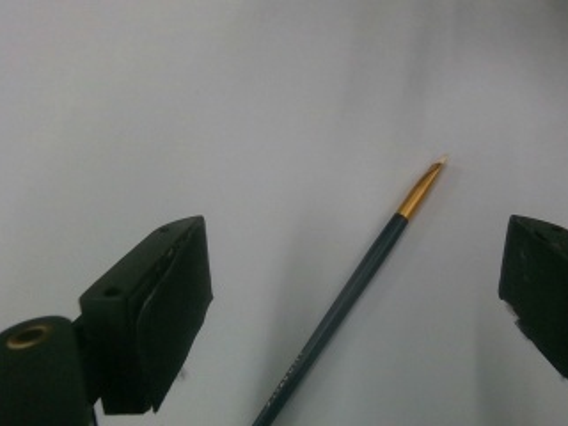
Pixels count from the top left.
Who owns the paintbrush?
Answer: Can't tell from the photo.
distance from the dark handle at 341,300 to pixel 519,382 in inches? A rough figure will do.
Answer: 3
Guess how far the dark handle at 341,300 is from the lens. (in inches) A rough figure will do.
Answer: 6
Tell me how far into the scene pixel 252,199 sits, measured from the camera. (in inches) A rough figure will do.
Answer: 7
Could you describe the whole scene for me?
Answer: A thin paintbrush with a dark shaft and a gold-coloured metal section near its tip lies diagonally on a plain, pale surface. Two black gripper fingers come into view from the left and right edges, with the brush between them.
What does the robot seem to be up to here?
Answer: It appears to be positioning its open gripper around a slim object, perhaps to pick it up.
